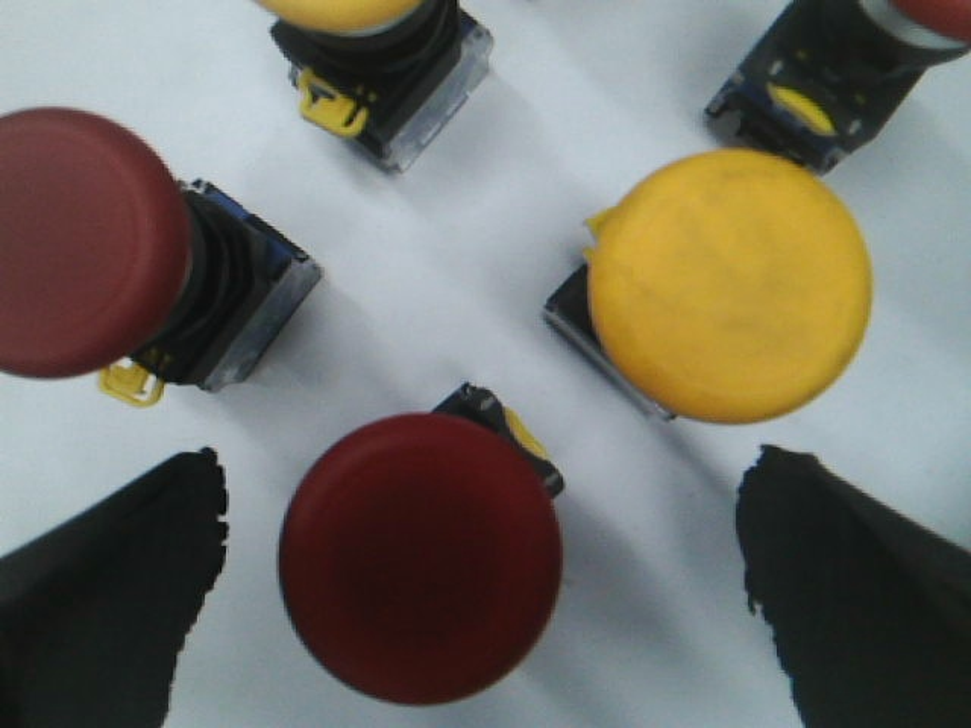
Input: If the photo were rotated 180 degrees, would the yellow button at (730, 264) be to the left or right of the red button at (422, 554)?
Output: left
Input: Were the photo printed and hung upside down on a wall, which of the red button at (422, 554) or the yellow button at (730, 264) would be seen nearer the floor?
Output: the yellow button
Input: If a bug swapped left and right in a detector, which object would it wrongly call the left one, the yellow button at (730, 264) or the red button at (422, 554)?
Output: the yellow button
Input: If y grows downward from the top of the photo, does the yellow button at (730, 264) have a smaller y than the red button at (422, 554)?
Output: yes
